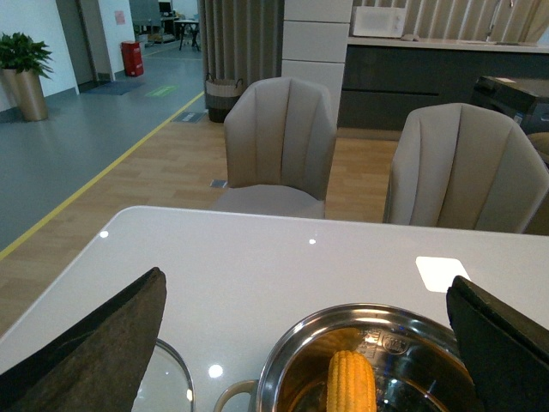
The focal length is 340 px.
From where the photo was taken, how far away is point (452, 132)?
1127mm

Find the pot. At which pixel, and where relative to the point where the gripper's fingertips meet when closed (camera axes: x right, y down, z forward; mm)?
[292,360], offset (9, 123, 228)

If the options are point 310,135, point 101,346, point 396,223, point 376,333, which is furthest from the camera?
point 310,135

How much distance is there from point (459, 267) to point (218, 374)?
19.31 inches

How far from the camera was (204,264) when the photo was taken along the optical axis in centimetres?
65.5

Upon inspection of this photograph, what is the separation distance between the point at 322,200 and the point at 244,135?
1.411ft

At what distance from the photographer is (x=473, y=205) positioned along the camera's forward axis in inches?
46.18

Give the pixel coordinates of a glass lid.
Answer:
(167, 385)

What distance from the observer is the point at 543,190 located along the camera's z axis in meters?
0.998

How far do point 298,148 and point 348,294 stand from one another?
0.943 metres

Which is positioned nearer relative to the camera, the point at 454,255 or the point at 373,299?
the point at 373,299

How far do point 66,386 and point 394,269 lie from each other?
65.4 cm

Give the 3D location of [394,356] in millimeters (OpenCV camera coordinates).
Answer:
(134, 162, 378)

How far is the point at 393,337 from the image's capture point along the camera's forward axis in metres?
0.371

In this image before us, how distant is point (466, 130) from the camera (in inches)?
44.20

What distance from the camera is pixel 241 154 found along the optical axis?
149.4 centimetres

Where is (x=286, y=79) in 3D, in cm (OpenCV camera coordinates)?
(5.3, -52.4, 136.0)

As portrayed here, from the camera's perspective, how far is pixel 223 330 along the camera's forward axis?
518 mm
